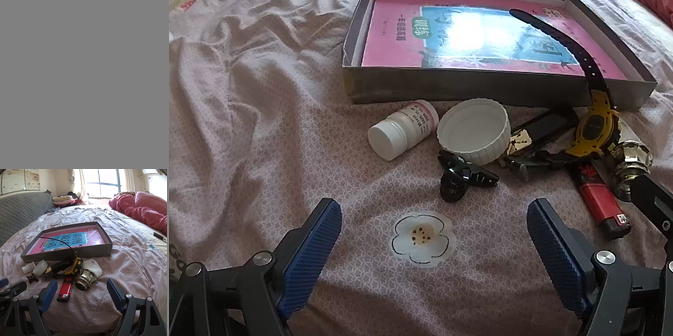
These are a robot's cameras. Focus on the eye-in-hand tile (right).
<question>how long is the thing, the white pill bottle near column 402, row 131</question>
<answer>about 5.2 centimeters</answer>
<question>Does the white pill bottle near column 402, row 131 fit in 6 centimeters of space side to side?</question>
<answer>yes</answer>
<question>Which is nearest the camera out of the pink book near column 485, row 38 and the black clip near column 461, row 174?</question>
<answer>the black clip</answer>
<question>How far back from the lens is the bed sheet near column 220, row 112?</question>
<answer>about 17.9 centimeters</answer>
